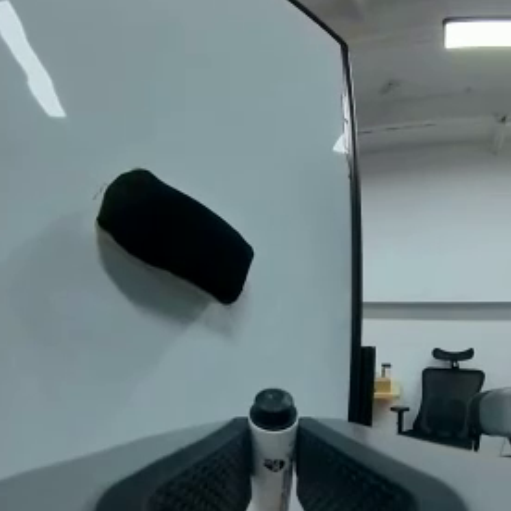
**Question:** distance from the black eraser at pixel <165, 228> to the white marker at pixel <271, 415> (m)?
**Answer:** 0.133 m

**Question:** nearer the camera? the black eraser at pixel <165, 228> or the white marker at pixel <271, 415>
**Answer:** the white marker

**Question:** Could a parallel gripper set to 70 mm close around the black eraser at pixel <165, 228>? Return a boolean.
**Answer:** true

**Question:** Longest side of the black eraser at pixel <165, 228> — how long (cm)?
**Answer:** 11.3 cm

